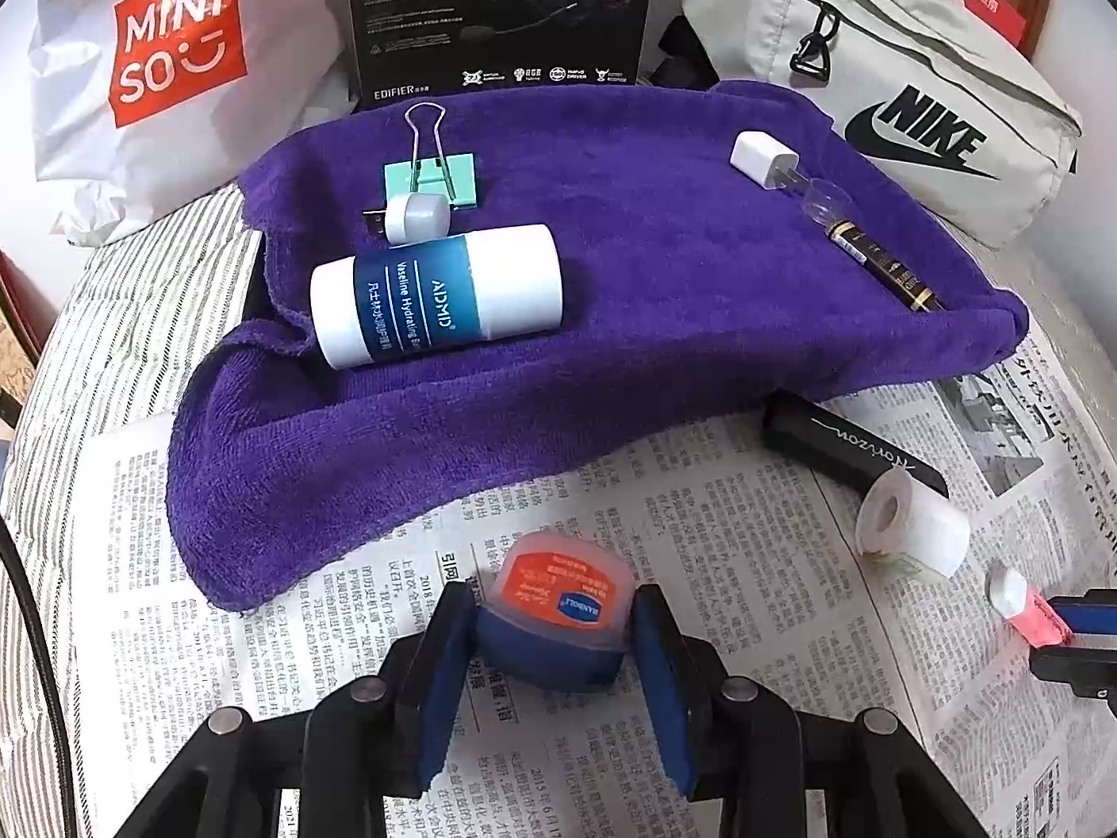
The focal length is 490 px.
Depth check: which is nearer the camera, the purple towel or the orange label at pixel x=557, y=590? The orange label
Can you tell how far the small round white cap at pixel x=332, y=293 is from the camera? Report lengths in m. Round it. 0.13 m
